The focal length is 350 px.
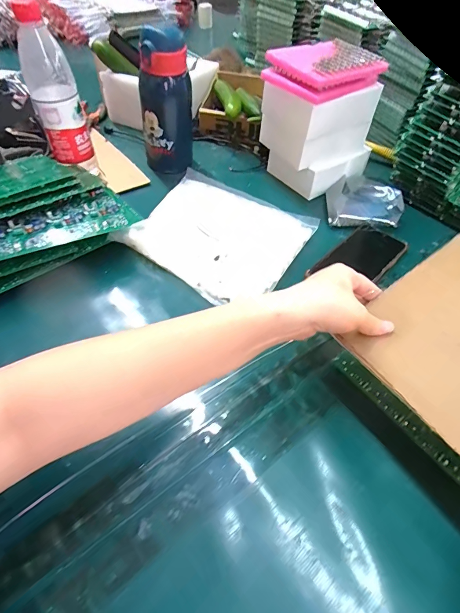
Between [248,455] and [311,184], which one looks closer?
[248,455]

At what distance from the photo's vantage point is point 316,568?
28.0cm

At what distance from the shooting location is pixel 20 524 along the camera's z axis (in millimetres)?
285

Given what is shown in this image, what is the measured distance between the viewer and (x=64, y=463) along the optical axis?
0.31 metres

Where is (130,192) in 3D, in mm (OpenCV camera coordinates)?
(-168, -194, 595)

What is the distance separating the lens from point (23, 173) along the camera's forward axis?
476 mm

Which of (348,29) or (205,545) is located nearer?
(205,545)

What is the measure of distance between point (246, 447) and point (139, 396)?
0.13 meters

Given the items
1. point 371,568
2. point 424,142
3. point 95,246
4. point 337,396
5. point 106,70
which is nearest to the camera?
point 371,568

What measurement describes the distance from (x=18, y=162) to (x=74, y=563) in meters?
0.51

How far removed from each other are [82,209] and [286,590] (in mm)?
465

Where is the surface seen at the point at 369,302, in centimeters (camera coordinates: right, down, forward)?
(14.2, -0.4, 35.7)

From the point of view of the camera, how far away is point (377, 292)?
358mm

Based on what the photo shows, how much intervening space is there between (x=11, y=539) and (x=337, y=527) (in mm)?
266

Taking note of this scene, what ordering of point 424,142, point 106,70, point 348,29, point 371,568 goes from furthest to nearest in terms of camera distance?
point 106,70
point 348,29
point 424,142
point 371,568

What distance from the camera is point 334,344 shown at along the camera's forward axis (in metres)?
0.41

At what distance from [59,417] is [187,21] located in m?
1.59

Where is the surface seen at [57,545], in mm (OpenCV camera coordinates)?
(-137, 190, 278)

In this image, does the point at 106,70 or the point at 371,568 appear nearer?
the point at 371,568

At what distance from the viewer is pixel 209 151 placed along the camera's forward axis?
69.2cm

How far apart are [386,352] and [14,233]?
1.432ft

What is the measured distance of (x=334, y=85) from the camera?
0.47 metres

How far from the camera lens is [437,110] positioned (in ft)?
1.67
